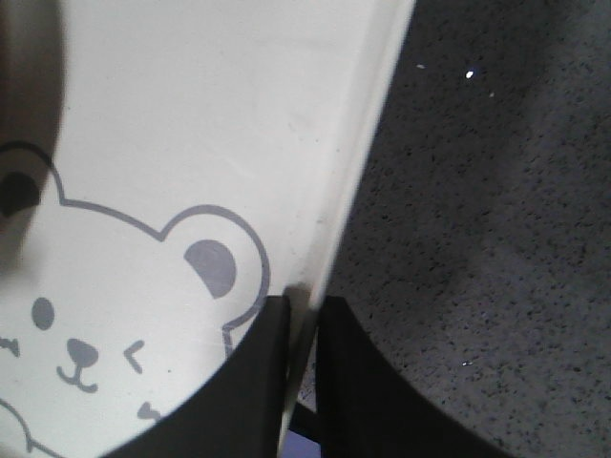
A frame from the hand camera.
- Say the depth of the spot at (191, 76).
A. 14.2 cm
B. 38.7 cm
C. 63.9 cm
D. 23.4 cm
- A
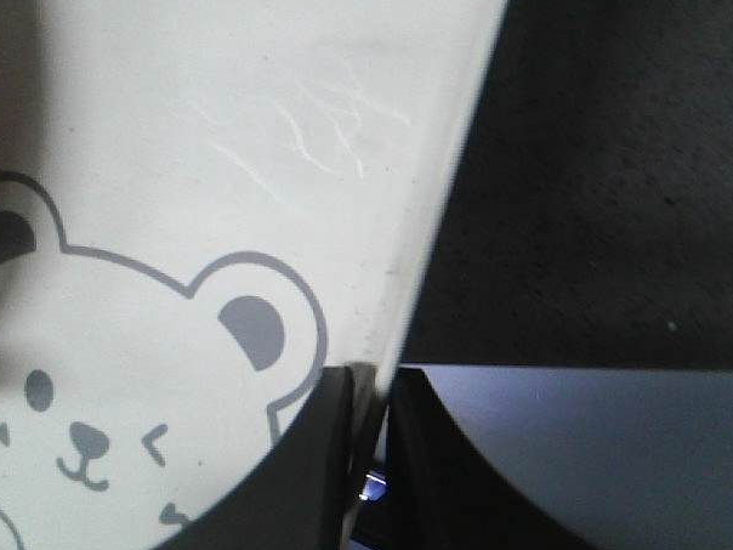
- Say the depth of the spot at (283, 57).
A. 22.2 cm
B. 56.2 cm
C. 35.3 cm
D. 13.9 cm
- D
